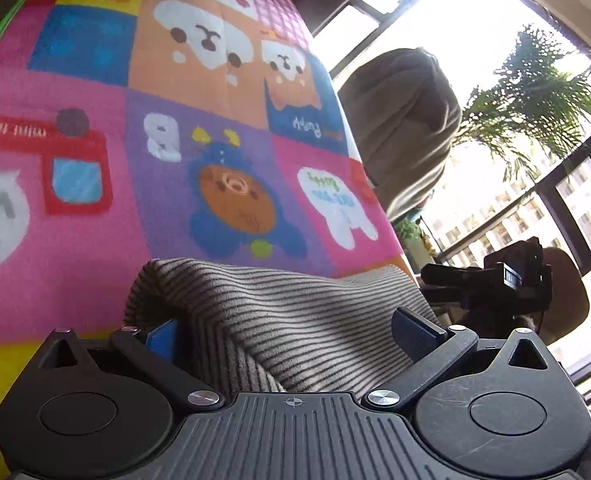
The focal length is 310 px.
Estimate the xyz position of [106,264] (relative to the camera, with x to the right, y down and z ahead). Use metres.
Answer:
(-0.109, 0.015, 0.153)

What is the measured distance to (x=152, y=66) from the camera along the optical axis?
24.0 cm

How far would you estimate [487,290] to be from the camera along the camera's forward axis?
0.790 feet

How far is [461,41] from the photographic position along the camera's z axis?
5.891 ft

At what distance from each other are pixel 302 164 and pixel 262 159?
9.1 centimetres

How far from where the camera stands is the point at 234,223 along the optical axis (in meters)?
0.258

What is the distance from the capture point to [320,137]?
0.474m

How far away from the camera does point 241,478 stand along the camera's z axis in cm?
3.8

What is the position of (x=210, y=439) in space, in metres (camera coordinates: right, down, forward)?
(-0.016, 0.038, 0.048)

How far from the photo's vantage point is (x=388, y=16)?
221.2 cm

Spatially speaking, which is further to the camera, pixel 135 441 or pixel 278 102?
pixel 278 102

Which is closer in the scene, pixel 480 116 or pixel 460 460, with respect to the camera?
pixel 460 460

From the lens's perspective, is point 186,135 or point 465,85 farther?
point 465,85

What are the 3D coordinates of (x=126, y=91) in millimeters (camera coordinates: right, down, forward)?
(-147, -129, 215)

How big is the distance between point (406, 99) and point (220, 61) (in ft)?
3.220

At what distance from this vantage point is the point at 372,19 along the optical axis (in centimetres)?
235.2

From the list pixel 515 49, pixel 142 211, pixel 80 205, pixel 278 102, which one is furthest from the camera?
pixel 515 49

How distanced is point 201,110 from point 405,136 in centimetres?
105.7

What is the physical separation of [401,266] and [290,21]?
0.492 metres

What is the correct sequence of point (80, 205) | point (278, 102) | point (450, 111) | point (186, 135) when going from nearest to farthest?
1. point (80, 205)
2. point (186, 135)
3. point (278, 102)
4. point (450, 111)

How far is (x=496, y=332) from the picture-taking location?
25.7cm

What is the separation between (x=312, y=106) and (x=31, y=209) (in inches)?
17.08

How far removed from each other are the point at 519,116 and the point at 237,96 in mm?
2017
